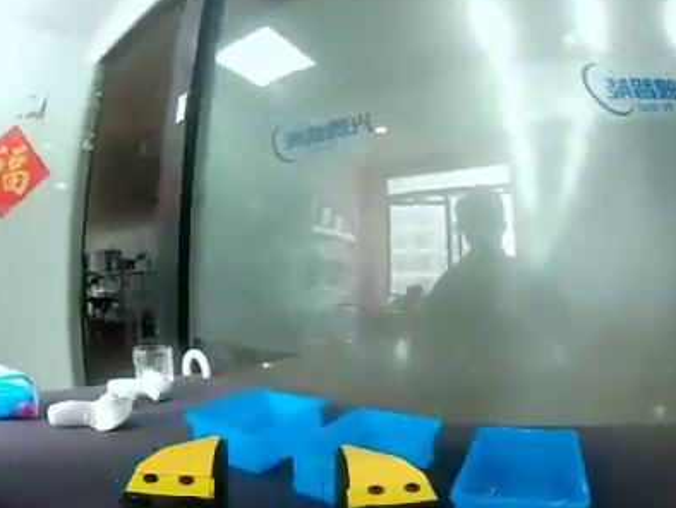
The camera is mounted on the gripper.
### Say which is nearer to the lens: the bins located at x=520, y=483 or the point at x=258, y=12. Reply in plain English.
Looking at the bins located at x=520, y=483 and the point at x=258, y=12, the camera sits closer to the bins located at x=520, y=483.

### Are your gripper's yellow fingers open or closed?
Open

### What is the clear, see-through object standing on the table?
A drinking glass

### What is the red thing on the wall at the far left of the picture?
A red sign with a gold Chinese character

